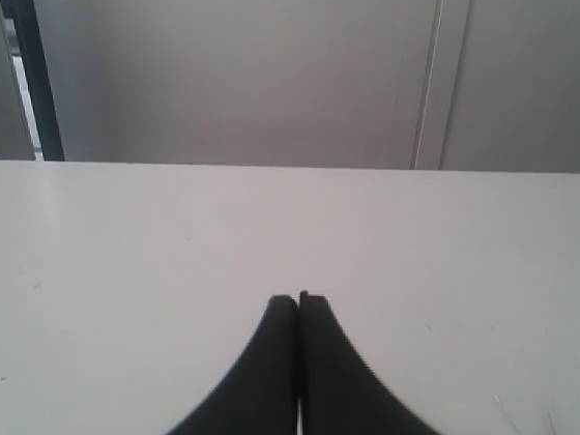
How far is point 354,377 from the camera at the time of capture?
8.3cm

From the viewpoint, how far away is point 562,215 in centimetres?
64.8

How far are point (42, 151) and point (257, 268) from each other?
53.4 cm

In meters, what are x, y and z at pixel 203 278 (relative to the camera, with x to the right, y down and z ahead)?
(-0.084, 0.058, 0.496)

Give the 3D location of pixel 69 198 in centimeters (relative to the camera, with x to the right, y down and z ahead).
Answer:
(-27.1, -2.4, 63.3)

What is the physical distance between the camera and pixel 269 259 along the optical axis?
1.742 ft

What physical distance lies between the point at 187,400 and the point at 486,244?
0.374 metres

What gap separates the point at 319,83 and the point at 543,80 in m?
0.378

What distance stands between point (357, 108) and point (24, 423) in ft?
2.247

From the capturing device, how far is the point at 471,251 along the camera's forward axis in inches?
22.17

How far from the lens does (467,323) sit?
45.4cm

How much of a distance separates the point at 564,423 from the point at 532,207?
361 millimetres

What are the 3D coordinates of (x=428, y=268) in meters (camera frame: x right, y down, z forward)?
(0.142, 0.053, 0.528)

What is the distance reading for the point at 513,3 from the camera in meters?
0.798

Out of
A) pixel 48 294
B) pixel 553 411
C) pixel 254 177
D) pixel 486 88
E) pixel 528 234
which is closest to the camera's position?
pixel 553 411

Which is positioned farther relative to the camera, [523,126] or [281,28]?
[523,126]

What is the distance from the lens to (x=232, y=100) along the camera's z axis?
86.0cm

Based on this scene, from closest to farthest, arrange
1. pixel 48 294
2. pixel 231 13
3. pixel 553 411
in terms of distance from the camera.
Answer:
1. pixel 553 411
2. pixel 48 294
3. pixel 231 13

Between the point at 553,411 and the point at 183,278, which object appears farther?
the point at 183,278

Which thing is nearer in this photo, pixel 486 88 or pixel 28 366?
pixel 28 366

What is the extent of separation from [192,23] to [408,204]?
17.57 inches

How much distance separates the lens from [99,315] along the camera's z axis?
442mm

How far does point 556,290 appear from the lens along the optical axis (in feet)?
1.654
